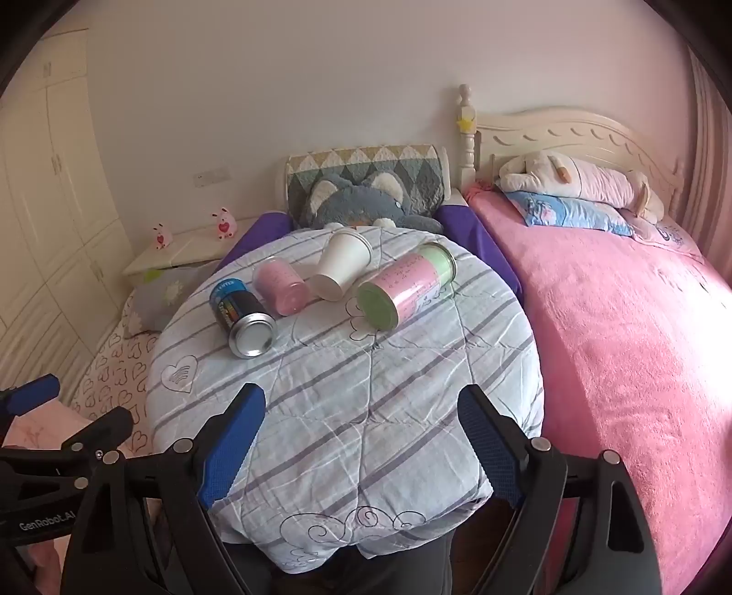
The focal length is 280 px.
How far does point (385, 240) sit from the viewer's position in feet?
1.727

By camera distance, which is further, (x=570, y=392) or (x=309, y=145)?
(x=309, y=145)

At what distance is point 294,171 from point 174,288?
0.739 m

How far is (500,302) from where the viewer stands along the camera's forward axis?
36.7 cm

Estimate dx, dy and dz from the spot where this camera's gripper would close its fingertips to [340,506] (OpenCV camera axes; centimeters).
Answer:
(-1.8, 12.5, 6.7)

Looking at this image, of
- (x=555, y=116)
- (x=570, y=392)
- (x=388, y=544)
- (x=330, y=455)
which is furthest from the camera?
(x=555, y=116)

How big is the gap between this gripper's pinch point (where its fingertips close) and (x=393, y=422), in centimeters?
14.4

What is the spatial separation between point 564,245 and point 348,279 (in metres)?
0.818

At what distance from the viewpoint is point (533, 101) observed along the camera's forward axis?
2.827ft

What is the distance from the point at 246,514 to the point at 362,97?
141.8 cm

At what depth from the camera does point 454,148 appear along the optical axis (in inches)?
43.44

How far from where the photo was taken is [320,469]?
222mm

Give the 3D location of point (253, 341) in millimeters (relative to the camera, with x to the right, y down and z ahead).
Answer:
(-127, 33, 319)

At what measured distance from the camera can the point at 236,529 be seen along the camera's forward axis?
0.634 feet

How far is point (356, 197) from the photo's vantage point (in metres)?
0.992

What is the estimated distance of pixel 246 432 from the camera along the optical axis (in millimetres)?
93

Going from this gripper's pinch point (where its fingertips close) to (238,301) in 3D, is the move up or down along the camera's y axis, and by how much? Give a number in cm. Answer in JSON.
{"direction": "up", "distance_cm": 5.1}

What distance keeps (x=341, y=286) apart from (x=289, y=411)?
0.181 metres

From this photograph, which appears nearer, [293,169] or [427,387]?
[427,387]

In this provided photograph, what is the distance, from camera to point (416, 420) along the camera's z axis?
9.86 inches

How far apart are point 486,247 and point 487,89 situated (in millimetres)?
861

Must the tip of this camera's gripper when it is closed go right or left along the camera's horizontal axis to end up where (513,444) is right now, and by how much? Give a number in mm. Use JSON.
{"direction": "right", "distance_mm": 46}

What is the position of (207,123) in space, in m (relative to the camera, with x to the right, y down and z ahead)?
(-0.814, -1.008, 1.082)

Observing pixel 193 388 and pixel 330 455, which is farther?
pixel 193 388

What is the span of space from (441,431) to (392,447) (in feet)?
0.157

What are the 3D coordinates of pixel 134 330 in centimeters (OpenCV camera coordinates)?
(-110.2, 8.0, 105.5)

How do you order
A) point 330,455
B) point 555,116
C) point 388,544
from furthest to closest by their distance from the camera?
1. point 555,116
2. point 388,544
3. point 330,455
